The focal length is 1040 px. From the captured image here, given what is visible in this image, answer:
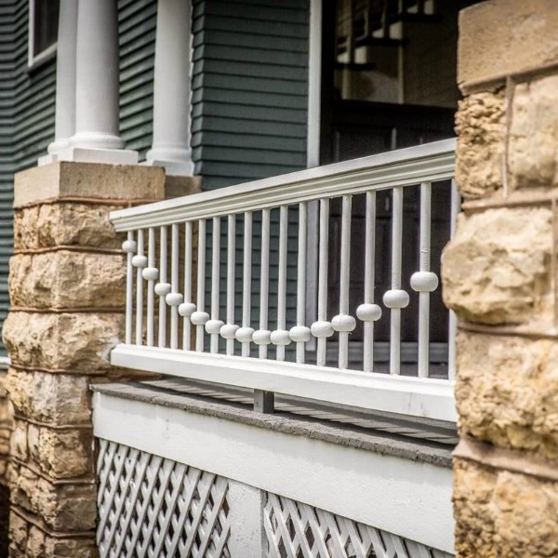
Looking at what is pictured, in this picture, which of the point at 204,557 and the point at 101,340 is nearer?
the point at 204,557

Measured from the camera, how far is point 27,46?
988 centimetres

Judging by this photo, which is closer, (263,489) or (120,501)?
(263,489)

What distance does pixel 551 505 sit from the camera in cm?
234

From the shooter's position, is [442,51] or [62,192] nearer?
[62,192]

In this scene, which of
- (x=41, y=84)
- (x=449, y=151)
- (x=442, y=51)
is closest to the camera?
(x=449, y=151)

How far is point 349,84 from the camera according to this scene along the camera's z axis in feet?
23.4

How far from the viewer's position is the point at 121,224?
5777 mm

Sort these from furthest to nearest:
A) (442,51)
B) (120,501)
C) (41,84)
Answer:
(41,84) > (442,51) > (120,501)

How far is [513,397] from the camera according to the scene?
95.8 inches

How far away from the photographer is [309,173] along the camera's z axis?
12.8 ft

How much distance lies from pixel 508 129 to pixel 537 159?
137 mm

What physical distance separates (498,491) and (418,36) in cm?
540

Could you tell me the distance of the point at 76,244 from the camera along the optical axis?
577cm

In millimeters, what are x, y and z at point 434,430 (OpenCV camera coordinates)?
(545, 529, 3627)

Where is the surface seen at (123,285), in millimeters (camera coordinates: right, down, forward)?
(-882, 40, 5871)

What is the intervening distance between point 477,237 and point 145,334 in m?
3.66

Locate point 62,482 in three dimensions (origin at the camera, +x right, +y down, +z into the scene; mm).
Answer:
(-1210, 1137, 5801)

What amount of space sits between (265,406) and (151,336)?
1.40 m

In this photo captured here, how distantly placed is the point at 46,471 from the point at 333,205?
8.67ft

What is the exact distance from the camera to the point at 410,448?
10.8 feet

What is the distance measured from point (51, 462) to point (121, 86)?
3.04m

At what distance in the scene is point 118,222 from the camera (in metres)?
5.79
